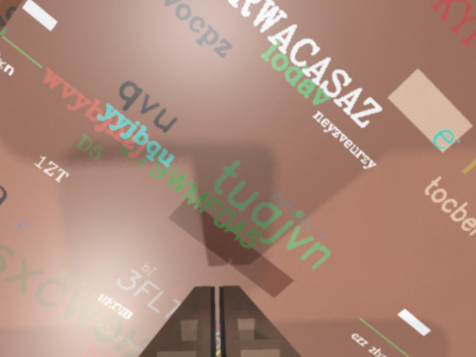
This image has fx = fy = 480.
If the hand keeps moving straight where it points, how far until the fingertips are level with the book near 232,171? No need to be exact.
1cm.
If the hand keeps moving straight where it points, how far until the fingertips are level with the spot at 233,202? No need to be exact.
1cm.
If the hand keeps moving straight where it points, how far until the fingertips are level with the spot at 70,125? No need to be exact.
1cm.
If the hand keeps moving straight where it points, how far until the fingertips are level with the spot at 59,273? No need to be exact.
1cm.
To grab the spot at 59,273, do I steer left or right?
Left.
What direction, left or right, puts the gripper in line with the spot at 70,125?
Left.
